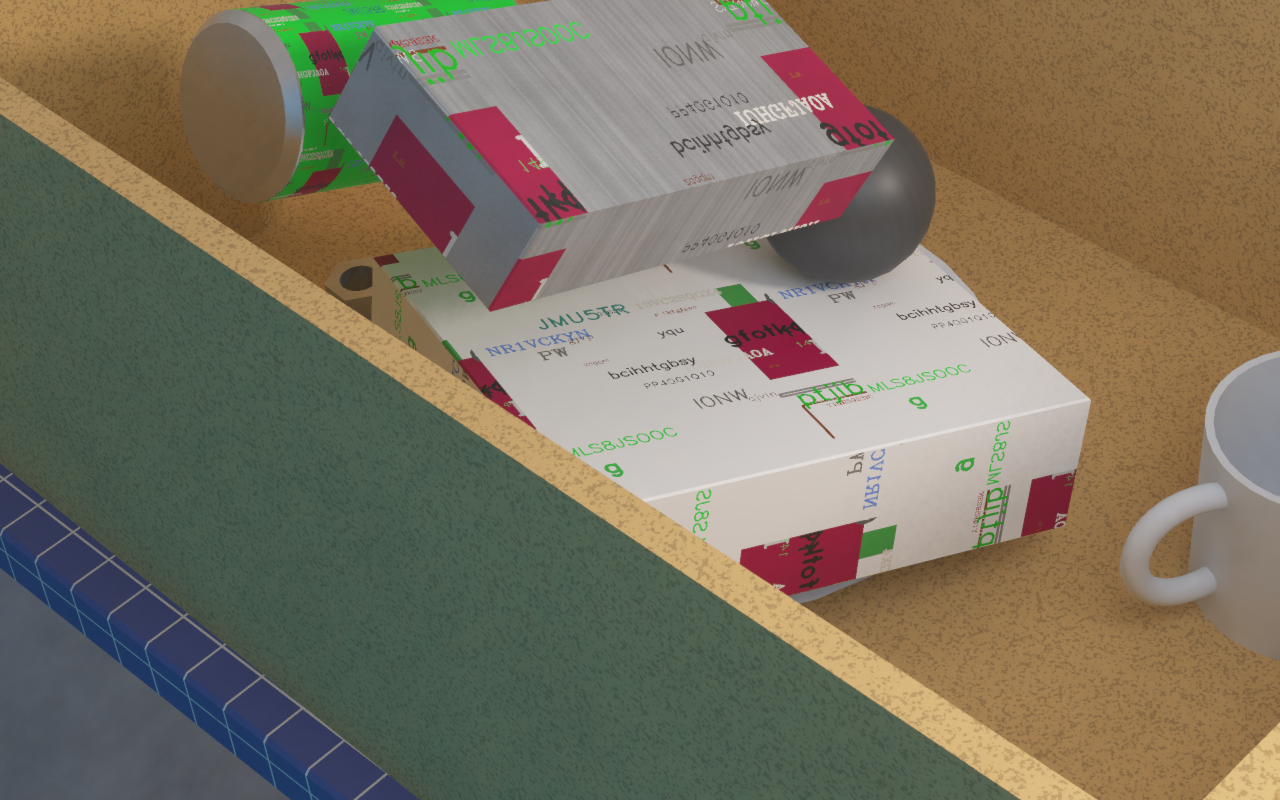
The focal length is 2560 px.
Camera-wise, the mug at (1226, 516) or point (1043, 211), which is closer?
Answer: mug at (1226, 516)
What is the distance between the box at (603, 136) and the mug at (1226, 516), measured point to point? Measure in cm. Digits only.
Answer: 26.1
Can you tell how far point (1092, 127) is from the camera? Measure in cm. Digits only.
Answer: 104.9
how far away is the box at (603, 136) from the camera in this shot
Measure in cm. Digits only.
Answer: 80.8
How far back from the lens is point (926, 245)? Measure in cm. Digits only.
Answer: 109.4
